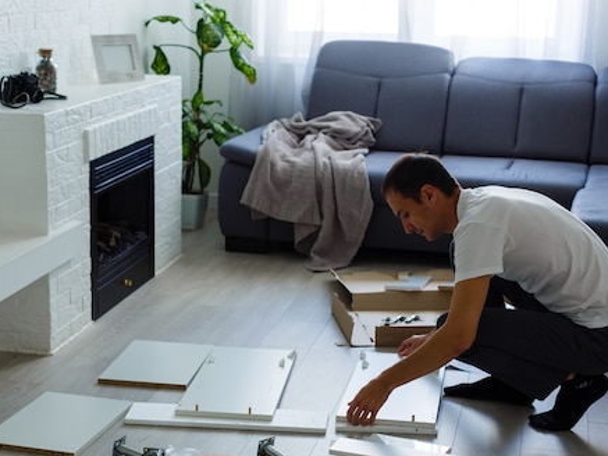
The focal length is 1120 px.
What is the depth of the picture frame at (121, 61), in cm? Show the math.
Edge pixels: (94, 59), (141, 59)
Actual size ≈ 20.5 cm
Size in the image = 141 - 94 = 47 px
Distance from the camera = focal length · actual size / size in the image = 1120 · 20.5 / 47 = 488.5 cm
